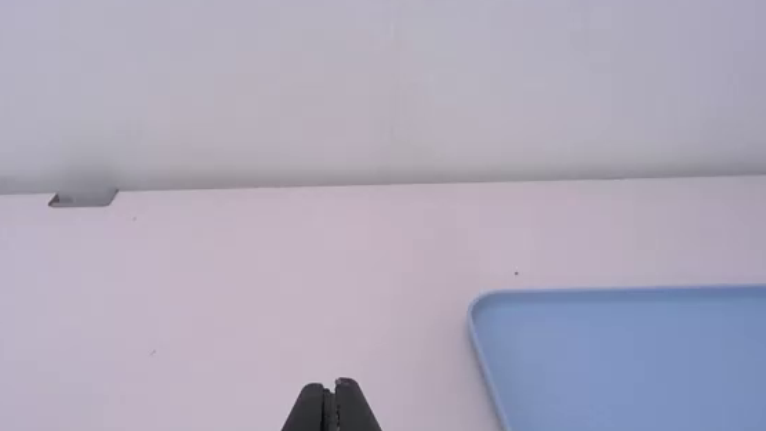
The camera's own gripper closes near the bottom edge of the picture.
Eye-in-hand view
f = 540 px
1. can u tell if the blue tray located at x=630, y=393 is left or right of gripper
My answer: right.
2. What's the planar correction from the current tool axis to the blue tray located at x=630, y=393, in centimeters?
You'd move 18.9 centimeters to the right and 17.7 centimeters down.
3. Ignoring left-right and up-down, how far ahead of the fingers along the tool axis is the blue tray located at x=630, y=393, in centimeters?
18.5 centimeters from the fingertips.
